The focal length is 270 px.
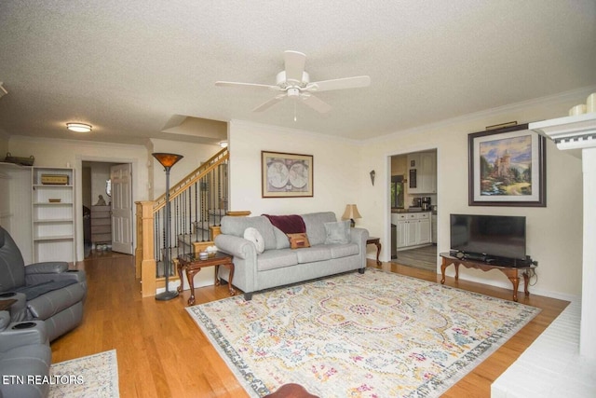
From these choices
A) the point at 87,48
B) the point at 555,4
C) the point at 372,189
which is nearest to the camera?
the point at 555,4

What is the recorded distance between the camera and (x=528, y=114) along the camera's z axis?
3.53m

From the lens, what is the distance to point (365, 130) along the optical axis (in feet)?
16.5

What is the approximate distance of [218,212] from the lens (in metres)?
4.93

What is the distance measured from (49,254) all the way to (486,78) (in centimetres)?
770

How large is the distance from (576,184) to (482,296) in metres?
1.70

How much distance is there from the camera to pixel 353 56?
2.29 m

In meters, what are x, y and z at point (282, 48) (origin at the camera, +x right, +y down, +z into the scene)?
(-0.12, -1.20, 2.17)

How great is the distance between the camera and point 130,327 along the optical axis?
104 inches

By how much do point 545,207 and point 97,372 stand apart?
4.90 meters

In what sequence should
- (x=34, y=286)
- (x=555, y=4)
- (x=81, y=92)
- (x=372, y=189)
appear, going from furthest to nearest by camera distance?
(x=372, y=189) → (x=81, y=92) → (x=34, y=286) → (x=555, y=4)

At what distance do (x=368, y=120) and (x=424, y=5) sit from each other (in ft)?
8.75

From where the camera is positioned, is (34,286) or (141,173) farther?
(141,173)

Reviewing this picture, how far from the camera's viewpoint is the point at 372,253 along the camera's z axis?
5.64m

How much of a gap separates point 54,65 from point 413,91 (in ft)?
11.7

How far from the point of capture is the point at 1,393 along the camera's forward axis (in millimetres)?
1186

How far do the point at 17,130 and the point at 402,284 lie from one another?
6.85m

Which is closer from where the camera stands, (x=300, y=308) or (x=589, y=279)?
(x=589, y=279)

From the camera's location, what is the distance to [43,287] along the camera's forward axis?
246 centimetres

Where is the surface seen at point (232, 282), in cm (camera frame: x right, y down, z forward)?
(-88, 113, 365)

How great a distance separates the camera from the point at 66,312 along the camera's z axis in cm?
241

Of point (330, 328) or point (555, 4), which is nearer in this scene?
point (555, 4)

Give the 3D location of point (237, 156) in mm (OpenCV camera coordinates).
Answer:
(-973, -684, 4336)
